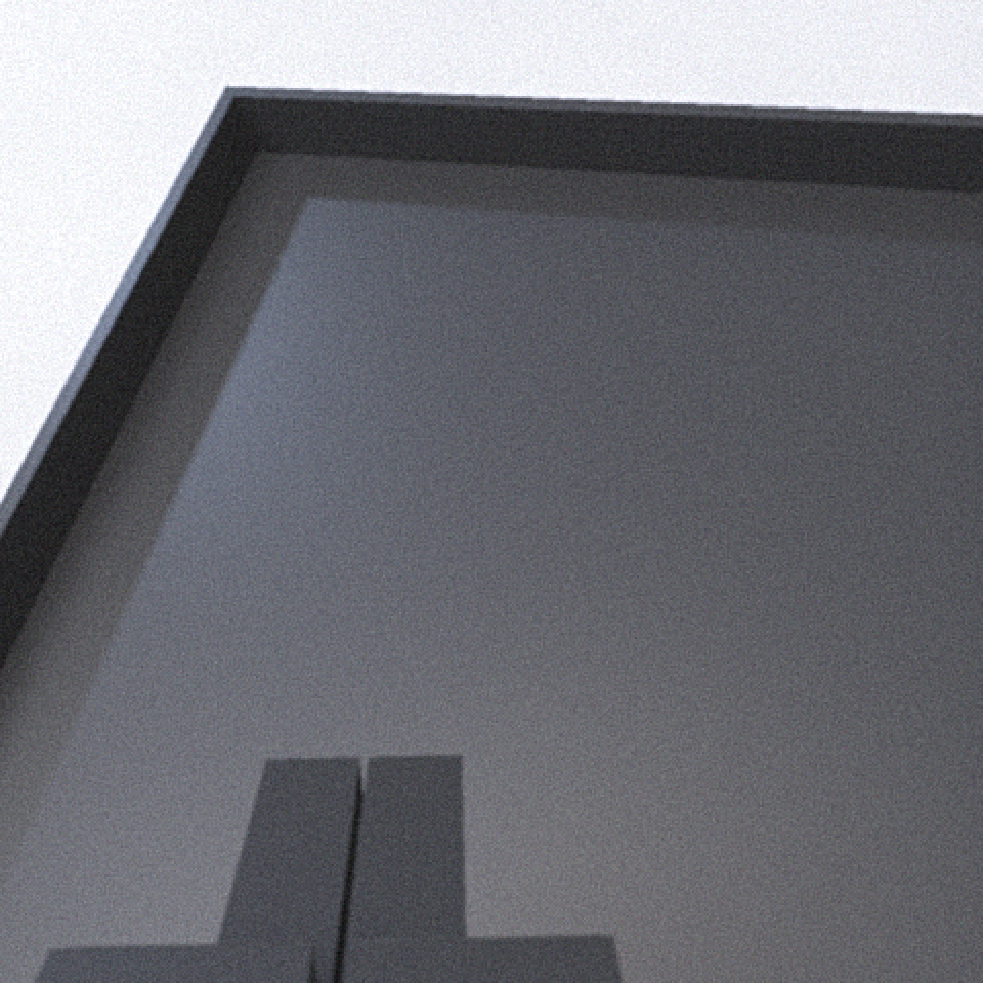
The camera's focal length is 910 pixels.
Q1. Would the tray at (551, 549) remain out ahead of the end effector after it moves 0.03 metres forward?
A1. yes

Q2. Should the TCP slide left or right to align with the point at (27, 744)?
A2. left

Q3. Give me the in-plane correction for aiming the gripper at the point at (898, 461). [m]
A3. 0.089 metres right; 0.009 metres up

Q4. Should the end effector go left or right so it's aligned with the tray?
A4. right

Q5. How far ahead, along the approach direction, is the point at (898, 461) from the gripper fingers? [m]
A5. 0.075 metres

Q6. Quick check: fingertips to the point at (27, 744), along the approach axis, how far? [m]
A6. 0.056 metres

